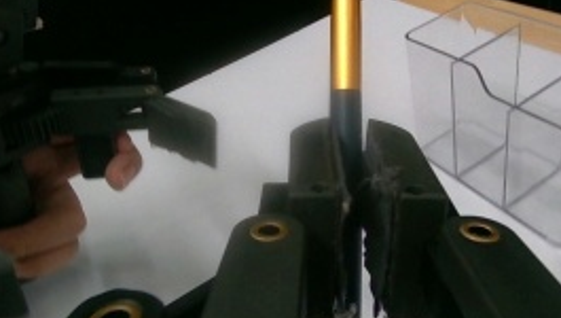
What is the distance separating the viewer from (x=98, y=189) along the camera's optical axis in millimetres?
428

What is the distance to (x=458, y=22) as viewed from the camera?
0.989 feet

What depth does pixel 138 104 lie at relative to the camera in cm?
21.3

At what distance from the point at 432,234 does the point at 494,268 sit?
0.013 meters

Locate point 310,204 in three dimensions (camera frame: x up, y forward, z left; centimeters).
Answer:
(-0.7, 7.3, -0.5)

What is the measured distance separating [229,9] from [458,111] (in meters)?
0.909

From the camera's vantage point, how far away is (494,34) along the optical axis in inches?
11.50

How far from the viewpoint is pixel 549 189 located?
0.799ft

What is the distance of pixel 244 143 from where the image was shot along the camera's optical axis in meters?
0.422

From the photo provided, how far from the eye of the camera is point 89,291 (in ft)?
1.109

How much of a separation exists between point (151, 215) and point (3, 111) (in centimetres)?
19.4

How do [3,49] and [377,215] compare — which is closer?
[377,215]

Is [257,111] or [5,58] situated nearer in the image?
[5,58]

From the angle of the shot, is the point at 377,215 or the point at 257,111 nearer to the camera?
the point at 377,215

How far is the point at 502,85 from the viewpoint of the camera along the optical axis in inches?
11.56

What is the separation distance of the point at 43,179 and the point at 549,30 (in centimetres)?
29.7

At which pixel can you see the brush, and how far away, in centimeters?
[341,13], 9.0 centimeters

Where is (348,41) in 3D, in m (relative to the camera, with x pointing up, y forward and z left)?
(0.023, 0.089, -0.013)
